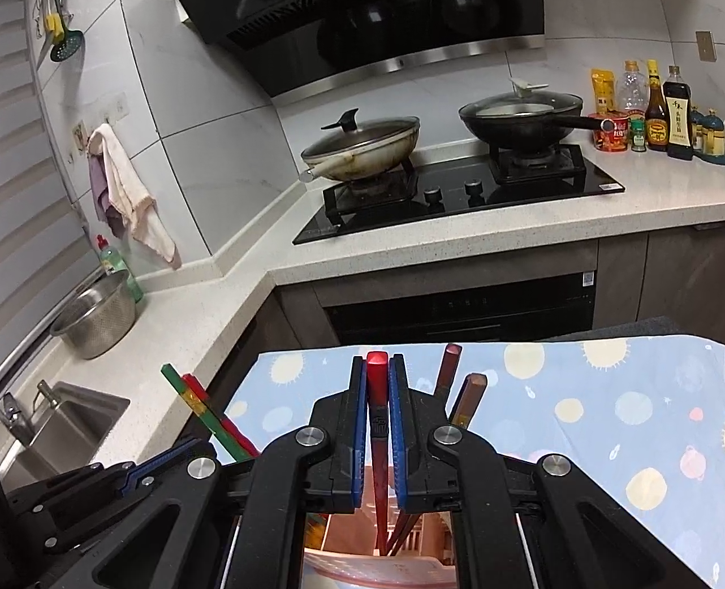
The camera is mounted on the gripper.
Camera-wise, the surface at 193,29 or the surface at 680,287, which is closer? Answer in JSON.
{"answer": "surface at 680,287"}

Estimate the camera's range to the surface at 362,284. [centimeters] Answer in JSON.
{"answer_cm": 71.5}

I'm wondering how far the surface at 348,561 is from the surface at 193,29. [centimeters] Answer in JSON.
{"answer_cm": 110.6}

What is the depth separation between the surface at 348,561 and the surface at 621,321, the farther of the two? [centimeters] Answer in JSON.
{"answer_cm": 46.5}

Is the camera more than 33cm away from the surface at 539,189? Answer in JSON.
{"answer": true}

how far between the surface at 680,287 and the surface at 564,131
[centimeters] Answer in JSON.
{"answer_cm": 45.3}

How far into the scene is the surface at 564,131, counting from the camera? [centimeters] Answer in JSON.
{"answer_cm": 64.5}

